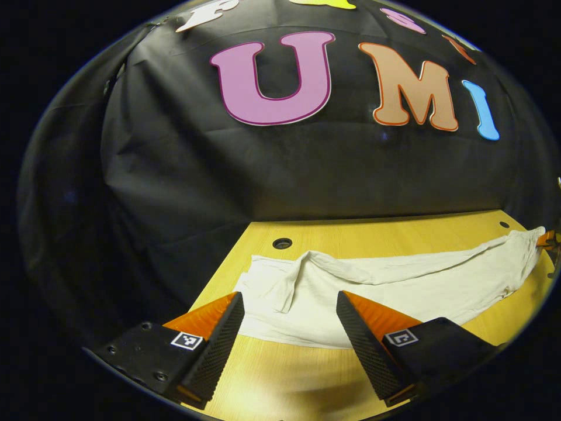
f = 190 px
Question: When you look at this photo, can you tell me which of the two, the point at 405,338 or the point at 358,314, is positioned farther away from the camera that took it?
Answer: point at 358,314

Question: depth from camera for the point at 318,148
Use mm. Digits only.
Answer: 436

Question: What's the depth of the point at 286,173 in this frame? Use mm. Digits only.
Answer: 486

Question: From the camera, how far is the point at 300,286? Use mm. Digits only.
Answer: 319

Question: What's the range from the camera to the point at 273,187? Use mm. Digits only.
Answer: 514

